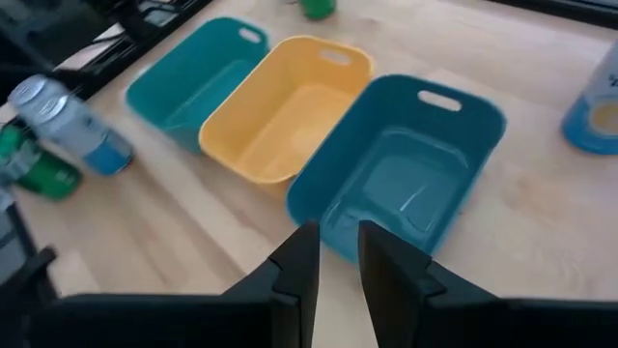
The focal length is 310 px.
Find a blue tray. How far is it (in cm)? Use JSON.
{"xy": [389, 173], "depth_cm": 37.0}
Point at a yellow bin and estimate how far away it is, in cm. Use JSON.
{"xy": [265, 130], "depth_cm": 45.1}
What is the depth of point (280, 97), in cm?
46.3
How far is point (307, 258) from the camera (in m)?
0.07
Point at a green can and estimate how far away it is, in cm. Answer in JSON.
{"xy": [33, 168], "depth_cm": 42.1}
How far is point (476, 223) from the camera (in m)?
0.32
